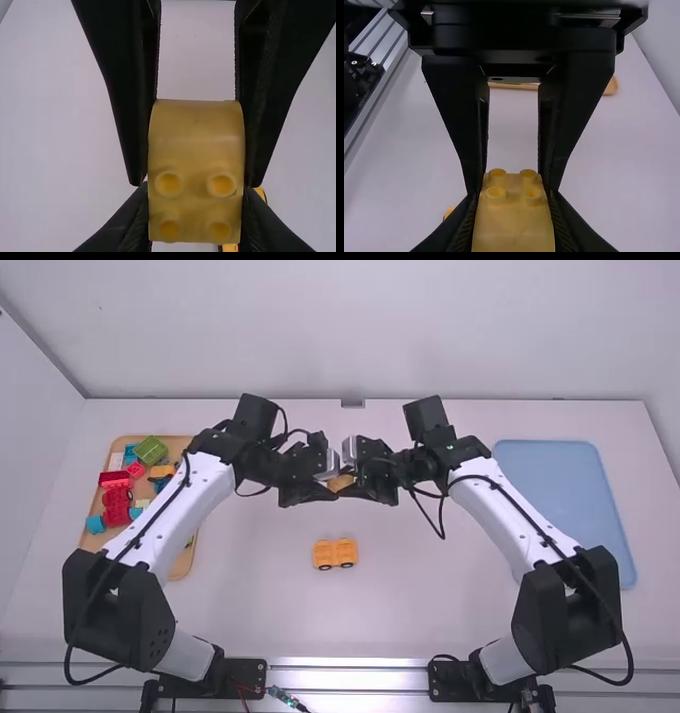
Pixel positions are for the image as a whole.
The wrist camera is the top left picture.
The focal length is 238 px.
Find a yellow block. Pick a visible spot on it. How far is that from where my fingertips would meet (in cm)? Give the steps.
Where the fingertips would meet: pixel (191, 194), depth ~ 9.5 cm
Yellow block: pixel (196, 167), depth ~ 7.7 cm
Forward = object depth - fingertip depth = 7.7 - 9.5 = -1.8 cm
Right of the fingertips ~ 0.2 cm
Down from the fingertips ~ -1.5 cm
Straight-line distance = sqrt(forward**2 + right**2 + down**2) = sqrt((-1.8)**2 + 0.2**2 + (-1.5)**2) = 2.4 cm
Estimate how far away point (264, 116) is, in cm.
6.6
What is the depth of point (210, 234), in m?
0.079
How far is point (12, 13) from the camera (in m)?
0.468
